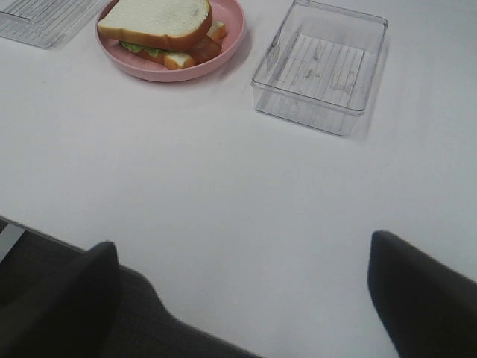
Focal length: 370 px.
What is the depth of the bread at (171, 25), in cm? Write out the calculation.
True size ≈ 14.6 cm
Endpoints: (98, 25), (211, 25)
Apparent size = 211 - 98 = 113 px
Depth = focal length × true size / apparent size = 370 × 14.6 / 113 = 47.8 cm
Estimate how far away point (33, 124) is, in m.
0.446
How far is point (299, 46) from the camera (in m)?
0.541
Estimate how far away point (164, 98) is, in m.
0.476
